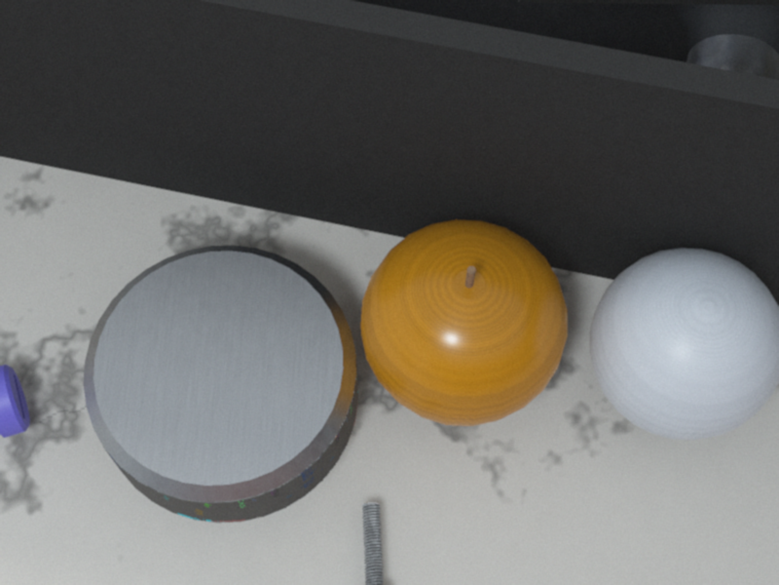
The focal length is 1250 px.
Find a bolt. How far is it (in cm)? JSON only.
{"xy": [372, 543], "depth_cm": 39.3}
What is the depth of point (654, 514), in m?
0.403
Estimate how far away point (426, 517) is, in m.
0.403
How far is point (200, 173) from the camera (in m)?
0.432
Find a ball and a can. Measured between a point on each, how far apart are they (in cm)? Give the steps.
Ball: at (686, 343), depth ≈ 36.5 cm
Can: at (223, 382), depth ≈ 38.4 cm
Offset across the image ≈ 13.8 cm
Depth offset = 38.4 - 36.5 = 1.9 cm
Straight-line distance = sqrt(offset across the image^2 + depth offset^2) = sqrt(13.8^2 + 1.9^2) = 13.9 cm
